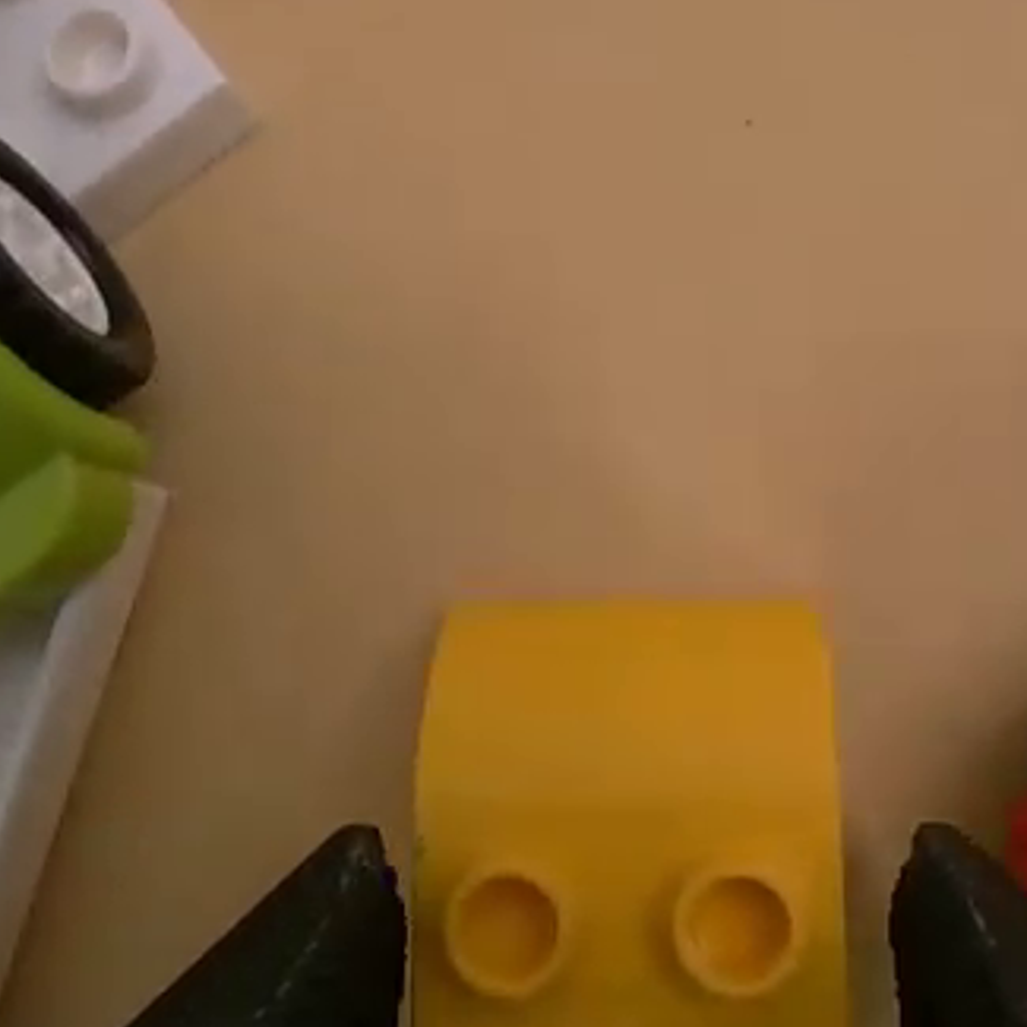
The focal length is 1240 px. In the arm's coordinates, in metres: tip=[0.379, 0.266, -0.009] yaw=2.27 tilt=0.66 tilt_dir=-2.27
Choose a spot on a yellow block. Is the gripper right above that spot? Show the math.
Yellow block: at (627, 753)
Spot straight below the gripper: (640, 895)
Gap right in the picture ≈ 0.000 m
Gap up in the picture ≈ 0.011 m
Picture right, in the arm's axes = (cos(yaw), sin(yaw)) = (cos(2.27), sin(2.27)) = (-0.644, 0.765)
Picture up, in the arm's axes = (-sin(yaw), cos(yaw)) = (-0.765, -0.644)
Move = gap right · picture right + gap up · picture up = 0.000 · (-0.644, 0.765) + 0.011 · (-0.765, -0.644) = (-0.008, -0.007) m
New position = tip + move = (0.379, 0.266) + (-0.008, -0.007) = (0.371, 0.259) m
Length of the move = √((-0.008)² + (-0.007)²) = 0.011 m
Lined up (within 0.02 m)? 0.011 < 0.02, so yes
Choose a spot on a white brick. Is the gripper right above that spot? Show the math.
White brick: at (71, 42)
Spot straight below the gripper: (640, 895)
Gap right in the picture ≈ -0.052 m
Gap up in the picture ≈ 0.075 m
Picture right, in the arm's axes = (cos(yaw), sin(yaw)) = (cos(2.27), sin(2.27)) = (-0.644, 0.765)
Picture up, in the arm's axes = (-sin(yaw), cos(yaw)) = (-0.765, -0.644)
Move = gap right · picture right + gap up · picture up = -0.052 · (-0.644, 0.765) + 0.075 · (-0.765, -0.644) = (-0.024, -0.088) m
New position = tip + move = (0.379, 0.266) + (-0.024, -0.088) = (0.355, 0.178) m
Length of the move = √((-0.024)² + (-0.088)²) = 0.091 m
Lined up (within 0.02 m)? 0.091 ≥ 0.02, so no
